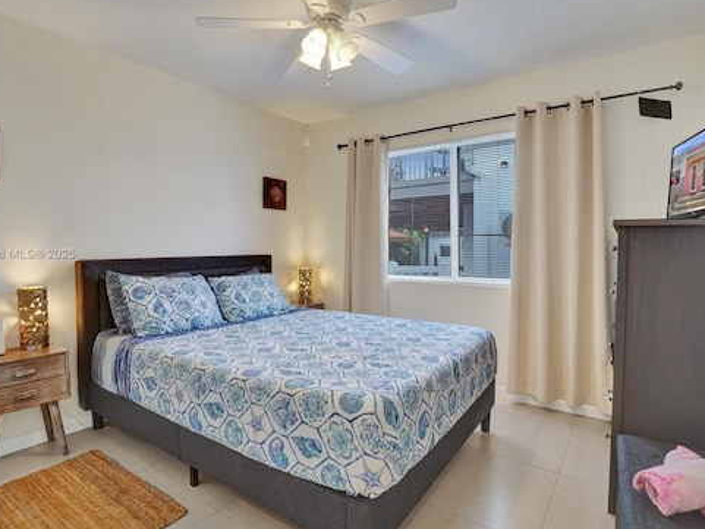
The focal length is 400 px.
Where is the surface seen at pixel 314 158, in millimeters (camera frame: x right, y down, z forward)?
(-424, -1182, 4418)

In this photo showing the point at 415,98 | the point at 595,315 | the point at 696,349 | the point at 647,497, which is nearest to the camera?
the point at 647,497

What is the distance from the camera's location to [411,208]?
394cm

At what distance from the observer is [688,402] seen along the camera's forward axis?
5.11ft

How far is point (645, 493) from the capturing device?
1.25 meters

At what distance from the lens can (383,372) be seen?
1817mm

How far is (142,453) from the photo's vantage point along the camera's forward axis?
2457 mm

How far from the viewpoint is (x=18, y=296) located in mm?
2395

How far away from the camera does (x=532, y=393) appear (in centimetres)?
313

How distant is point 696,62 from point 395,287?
2766mm

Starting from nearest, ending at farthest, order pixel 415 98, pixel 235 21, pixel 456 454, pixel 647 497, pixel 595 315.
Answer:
pixel 647 497
pixel 235 21
pixel 456 454
pixel 595 315
pixel 415 98

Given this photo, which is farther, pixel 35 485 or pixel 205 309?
pixel 205 309

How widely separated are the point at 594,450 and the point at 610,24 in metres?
2.63

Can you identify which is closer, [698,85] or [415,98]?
[698,85]

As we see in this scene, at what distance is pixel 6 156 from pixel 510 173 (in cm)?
354

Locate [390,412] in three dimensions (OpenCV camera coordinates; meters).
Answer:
(0.14, 0.55, 1.49)

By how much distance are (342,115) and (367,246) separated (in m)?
1.43

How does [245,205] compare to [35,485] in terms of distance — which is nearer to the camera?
[35,485]

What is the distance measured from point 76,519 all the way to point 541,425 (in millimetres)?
2759

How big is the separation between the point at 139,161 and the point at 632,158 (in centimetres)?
358

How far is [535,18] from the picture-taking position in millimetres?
2338

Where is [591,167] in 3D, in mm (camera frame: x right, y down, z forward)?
(1727, -701, 2842)

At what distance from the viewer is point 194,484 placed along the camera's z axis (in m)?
2.11
